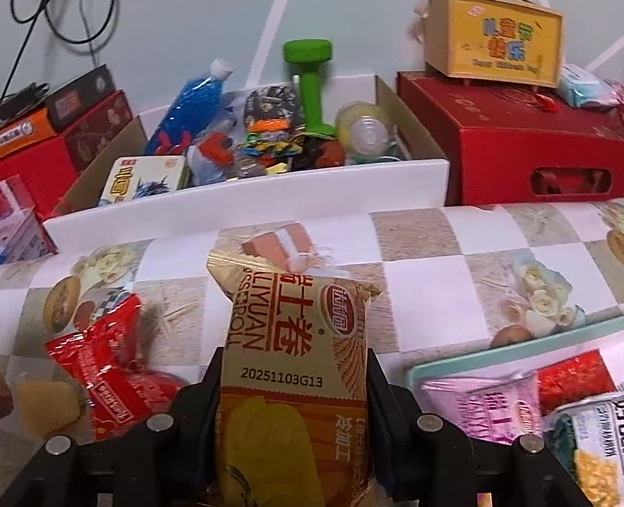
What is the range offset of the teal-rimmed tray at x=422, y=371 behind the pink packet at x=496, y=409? about 2.9 cm
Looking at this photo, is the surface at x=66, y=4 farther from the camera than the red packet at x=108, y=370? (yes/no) yes
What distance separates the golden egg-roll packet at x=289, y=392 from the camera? about 8.4 cm
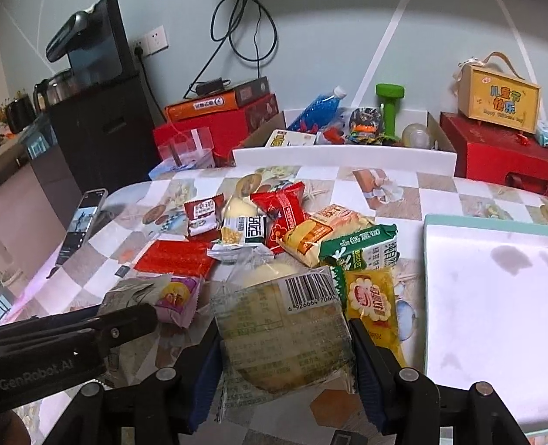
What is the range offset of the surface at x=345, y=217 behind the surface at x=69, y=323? about 13.1 cm
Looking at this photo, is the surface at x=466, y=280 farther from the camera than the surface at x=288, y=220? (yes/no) no
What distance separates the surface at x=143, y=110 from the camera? about 66.7 cm
